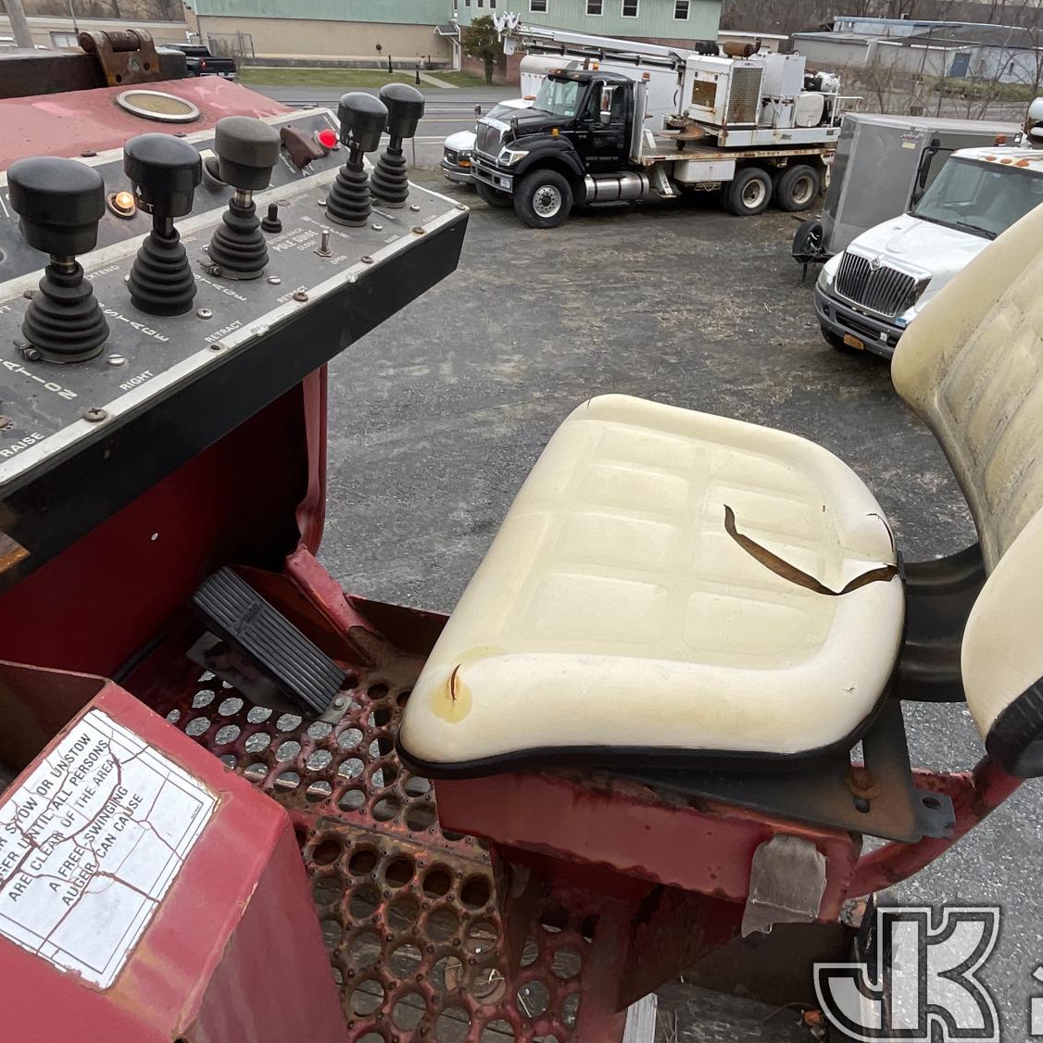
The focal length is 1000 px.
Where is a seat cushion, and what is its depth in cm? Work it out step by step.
Position in the image: (664, 603)
Edge pixels: (416, 681), (890, 533)
Apparent size = sqrt((890 - 416)^2 + (681 - 533)^2) = 497 px
Physical size: about 43.9 cm
Distance from the camera = focal length * physical size / apparent size = 1000 * 43.9 / 497 = 88.3 cm
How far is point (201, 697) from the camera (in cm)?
116.9
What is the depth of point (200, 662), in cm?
119.0
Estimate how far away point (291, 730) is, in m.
1.142
